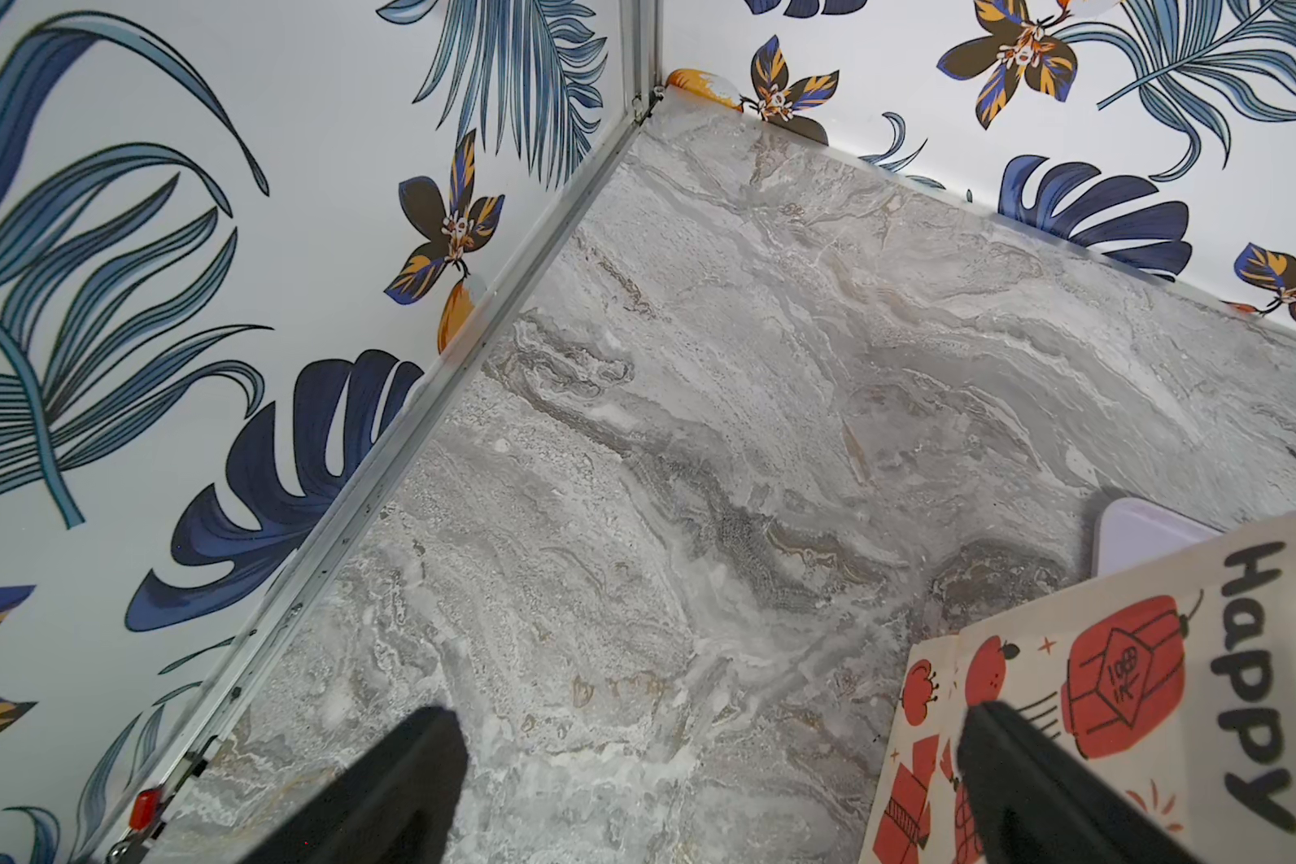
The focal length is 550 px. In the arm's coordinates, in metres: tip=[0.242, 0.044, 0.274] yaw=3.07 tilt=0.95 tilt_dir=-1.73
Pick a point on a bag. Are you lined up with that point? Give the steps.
Bag: pixel (1128, 732)
Where the gripper would land if it went straight down: (660, 733)
Gap right in the image ≈ 0.138 m
Gap up in the image ≈ 0.000 m
Image right, in the arm's axes = (cos(yaw), sin(yaw)) = (cos(3.07), sin(3.07)) = (-0.997, 0.072)
Image up, in the arm's axes = (-sin(yaw), cos(yaw)) = (-0.072, -0.997)
Move = gap right * image right + gap up * image up = 0.138 * (-0.997, 0.072) + 0.000 * (-0.072, -0.997) = (-0.138, 0.010) m
Goal = tip + move = (0.242, 0.044) + (-0.138, 0.010) = (0.104, 0.054) m
Distance to move = sqrt((-0.138)^2 + 0.010^2) = 0.138 m
Lined up (within 0.02 m)? 0.138 >= 0.02, so no
